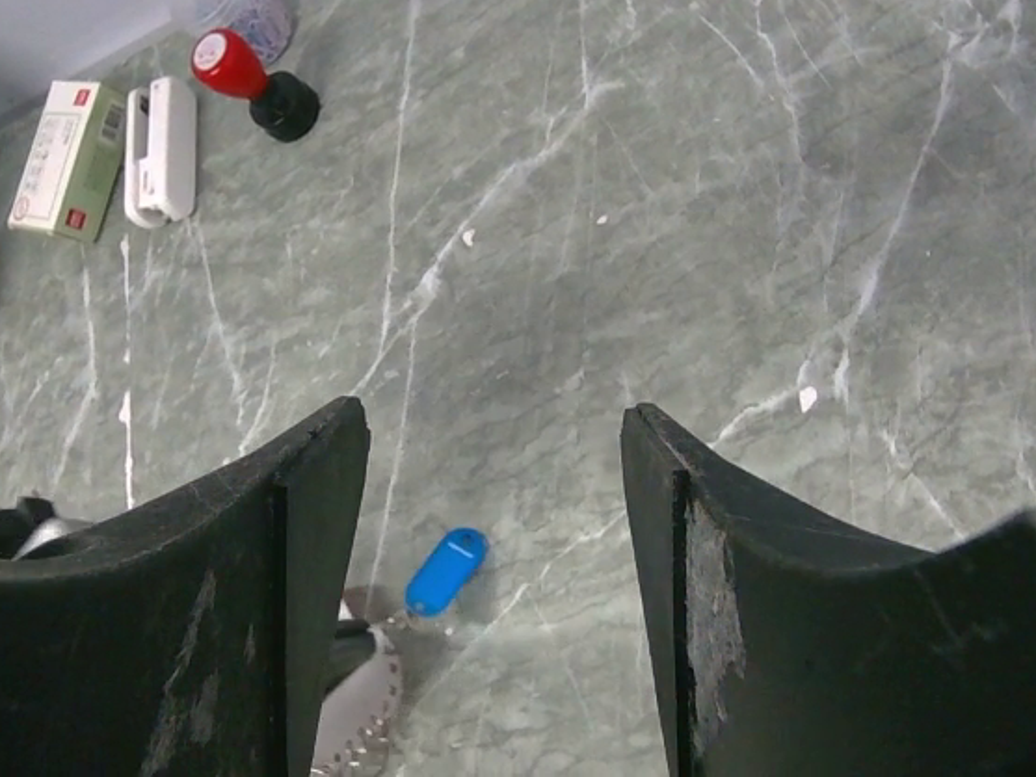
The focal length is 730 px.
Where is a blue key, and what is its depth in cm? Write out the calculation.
Position in the image: (460, 553)
Edges: (415, 613), (477, 530)
Apparent span = √((477 − 415)² + (613 − 530)²) = 104 px
Real span ≈ 4.8 cm
Distance from the camera = focal length × real span ÷ apparent span = 730 × 4.8 ÷ 104 = 33.7 cm
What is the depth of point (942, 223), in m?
0.32
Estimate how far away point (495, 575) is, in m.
0.35
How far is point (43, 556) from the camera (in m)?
0.07
